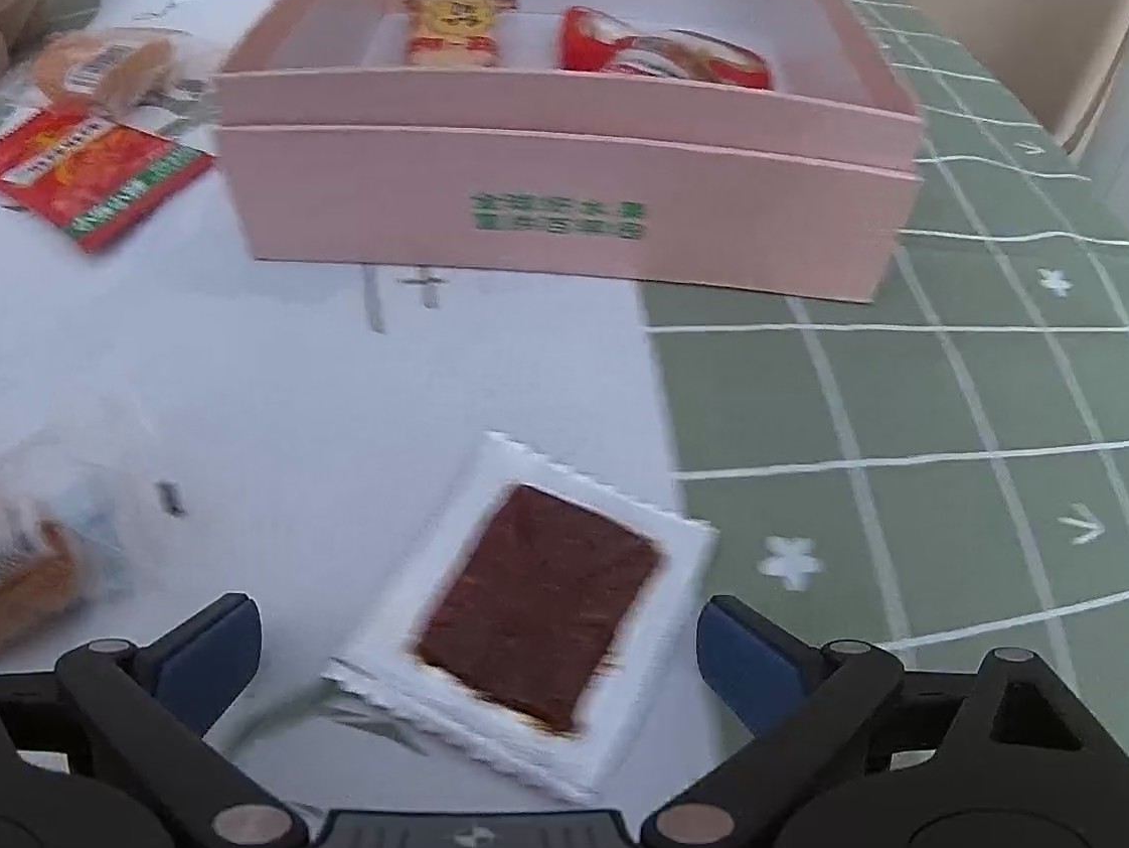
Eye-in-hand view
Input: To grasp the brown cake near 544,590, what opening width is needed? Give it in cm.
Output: I'd say 3.7 cm.
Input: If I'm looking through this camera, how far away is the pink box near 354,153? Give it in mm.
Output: Looks like 193 mm.
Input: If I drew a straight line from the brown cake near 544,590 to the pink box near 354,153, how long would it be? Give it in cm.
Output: It's about 12.3 cm.
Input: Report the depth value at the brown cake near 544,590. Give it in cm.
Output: 16.1 cm or so.
